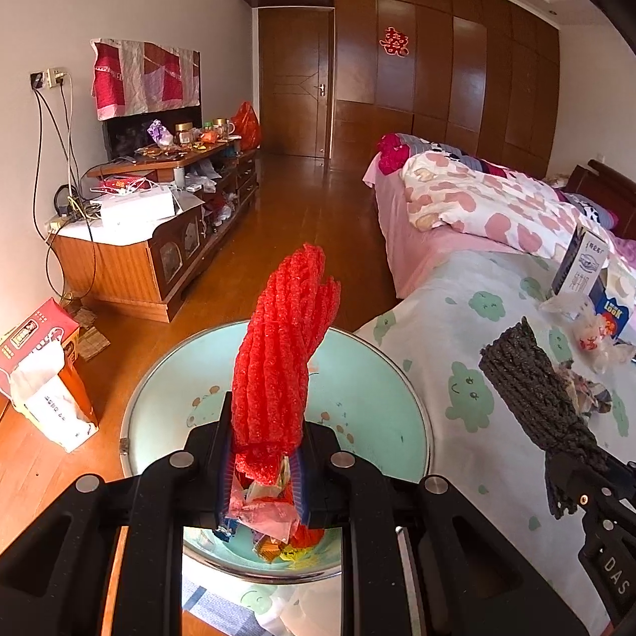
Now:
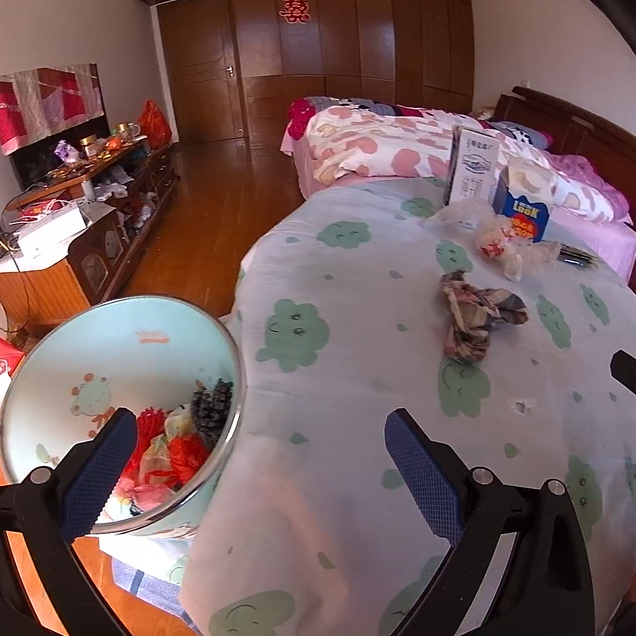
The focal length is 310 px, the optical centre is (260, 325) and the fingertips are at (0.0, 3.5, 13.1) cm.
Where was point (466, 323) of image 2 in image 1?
[579, 409]
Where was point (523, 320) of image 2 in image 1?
[606, 410]
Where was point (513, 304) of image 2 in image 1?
[604, 397]
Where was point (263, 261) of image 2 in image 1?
[429, 317]
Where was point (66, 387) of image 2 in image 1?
[189, 397]
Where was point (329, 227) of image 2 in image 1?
[476, 295]
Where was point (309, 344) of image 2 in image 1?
[482, 408]
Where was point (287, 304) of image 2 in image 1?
[460, 367]
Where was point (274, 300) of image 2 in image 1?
[449, 361]
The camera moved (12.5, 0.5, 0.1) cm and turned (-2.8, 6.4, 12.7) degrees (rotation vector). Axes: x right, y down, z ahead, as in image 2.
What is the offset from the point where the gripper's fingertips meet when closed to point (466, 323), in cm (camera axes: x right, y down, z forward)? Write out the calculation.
Same point in image 1: (579, 409)
Lens distortion: too large to triangulate
Depth ≈ 18.4 cm
Right of the camera ≈ 14.6 cm
Down from the camera ≈ -0.1 cm
From the fingertips = (right, down, depth) - fingertips = (14.6, -0.1, 18.4) - (0.0, 3.5, 13.1) = (14.6, -3.6, 5.3) cm
Between the fingers? no
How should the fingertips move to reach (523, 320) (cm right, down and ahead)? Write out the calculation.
Same point in image 1: (606, 410)
Lens distortion: too large to triangulate
Depth ≈ 18.8 cm
Right of the camera ≈ 21.8 cm
Down from the camera ≈ -0.4 cm
From the fingertips = (right, down, depth) - fingertips = (21.8, -0.4, 18.8) - (0.0, 3.5, 13.1) = (21.8, -3.9, 5.7) cm
Between the fingers? no
